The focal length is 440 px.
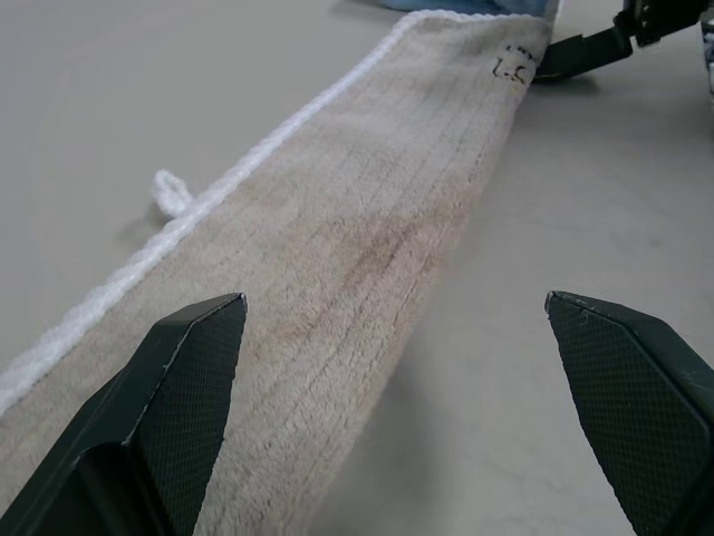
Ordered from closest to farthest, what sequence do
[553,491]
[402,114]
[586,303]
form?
1. [586,303]
2. [553,491]
3. [402,114]

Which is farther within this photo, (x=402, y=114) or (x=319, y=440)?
(x=402, y=114)

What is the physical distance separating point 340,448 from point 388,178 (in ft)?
0.416

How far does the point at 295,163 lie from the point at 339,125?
0.135 ft

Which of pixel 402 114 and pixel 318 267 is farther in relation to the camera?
pixel 402 114

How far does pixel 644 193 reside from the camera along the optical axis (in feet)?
0.692

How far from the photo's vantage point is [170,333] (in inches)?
2.87

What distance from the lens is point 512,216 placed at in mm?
198

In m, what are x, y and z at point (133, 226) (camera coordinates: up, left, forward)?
(0.020, 0.103, 0.199)

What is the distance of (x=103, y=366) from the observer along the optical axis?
0.471ft

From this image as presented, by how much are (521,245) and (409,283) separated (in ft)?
0.182

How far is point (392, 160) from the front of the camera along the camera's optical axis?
0.718ft

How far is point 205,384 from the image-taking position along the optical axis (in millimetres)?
78

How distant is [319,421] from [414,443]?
0.030 m

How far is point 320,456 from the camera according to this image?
4.92 inches

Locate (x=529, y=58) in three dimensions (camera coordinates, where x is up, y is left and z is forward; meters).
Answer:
(0.135, -0.110, 0.277)

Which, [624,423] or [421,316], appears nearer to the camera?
[624,423]

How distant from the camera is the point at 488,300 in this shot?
0.551 ft

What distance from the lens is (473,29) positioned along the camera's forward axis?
12.37 inches

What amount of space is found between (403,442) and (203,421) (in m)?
0.075

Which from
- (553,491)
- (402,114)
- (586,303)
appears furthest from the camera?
(402,114)

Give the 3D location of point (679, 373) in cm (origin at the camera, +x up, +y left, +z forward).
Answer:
(-1.5, -4.7, 6.3)

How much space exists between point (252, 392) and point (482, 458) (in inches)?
2.85
